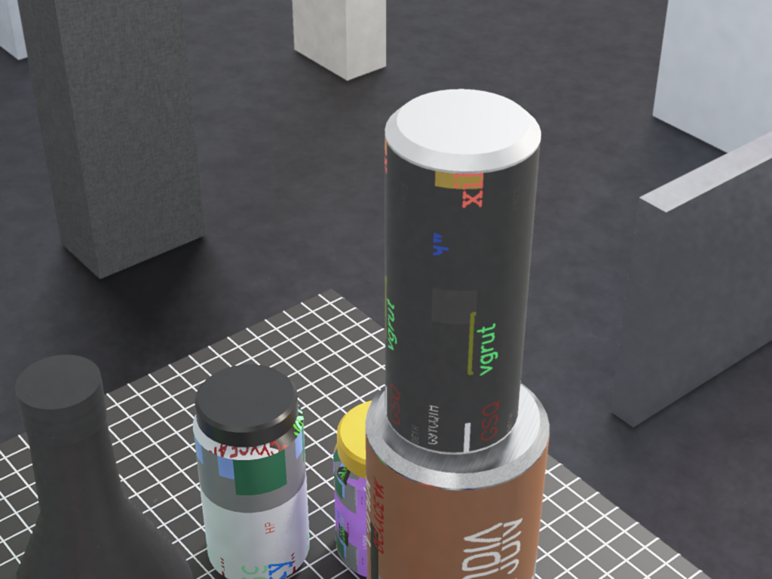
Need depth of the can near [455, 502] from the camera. That's 1.6 ft.
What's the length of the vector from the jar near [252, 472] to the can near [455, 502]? 0.8 ft
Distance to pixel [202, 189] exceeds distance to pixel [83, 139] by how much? Depth difference is 1.5 ft.
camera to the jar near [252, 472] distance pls It's about 2.3 ft away.
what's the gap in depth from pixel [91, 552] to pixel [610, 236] Estimated 7.1 ft.
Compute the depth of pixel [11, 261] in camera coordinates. 8.4 ft, roughly.
